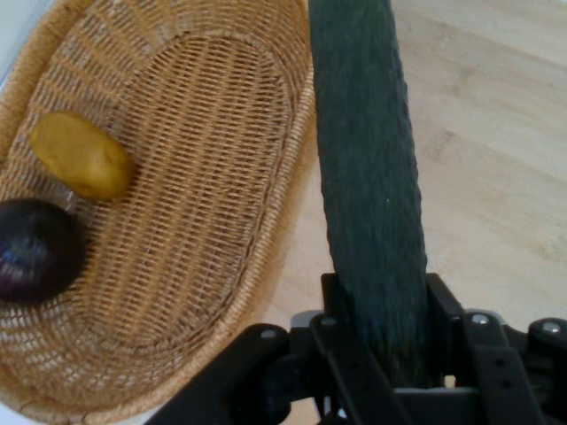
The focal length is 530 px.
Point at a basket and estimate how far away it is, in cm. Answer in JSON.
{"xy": [186, 203], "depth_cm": 42.4}
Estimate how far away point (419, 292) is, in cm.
15.7
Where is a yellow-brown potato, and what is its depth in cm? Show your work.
Location: (81, 156)
Edge pixels: (36, 123), (127, 189)
Apparent span = sqrt((127 - 36)**2 + (189 - 123)**2) = 112 px
Real span ~ 8.8 cm
Distance = focal length * real span / apparent span = 530 * 8.8 / 112 = 41.6 cm
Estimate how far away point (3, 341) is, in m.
0.398
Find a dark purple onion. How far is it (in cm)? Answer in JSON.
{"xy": [35, 251], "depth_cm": 38.4}
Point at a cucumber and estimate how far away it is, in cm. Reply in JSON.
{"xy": [367, 168], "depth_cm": 15.7}
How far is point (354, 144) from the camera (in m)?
0.159
